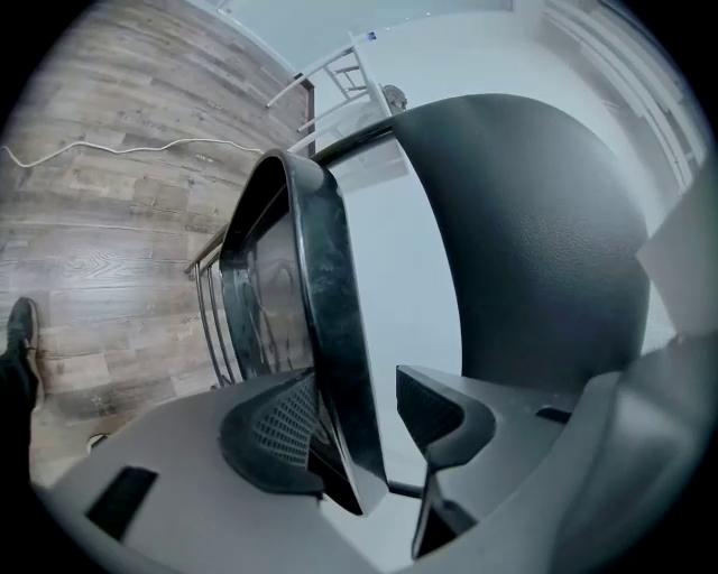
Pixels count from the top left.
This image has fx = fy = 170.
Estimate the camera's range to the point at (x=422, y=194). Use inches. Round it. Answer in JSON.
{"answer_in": 34}
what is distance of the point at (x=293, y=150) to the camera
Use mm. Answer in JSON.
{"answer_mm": 640}
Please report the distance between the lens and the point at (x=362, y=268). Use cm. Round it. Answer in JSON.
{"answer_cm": 106}
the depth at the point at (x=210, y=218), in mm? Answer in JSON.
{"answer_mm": 578}
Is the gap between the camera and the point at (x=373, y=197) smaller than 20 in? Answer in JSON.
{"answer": false}
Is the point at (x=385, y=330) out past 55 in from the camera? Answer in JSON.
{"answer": false}
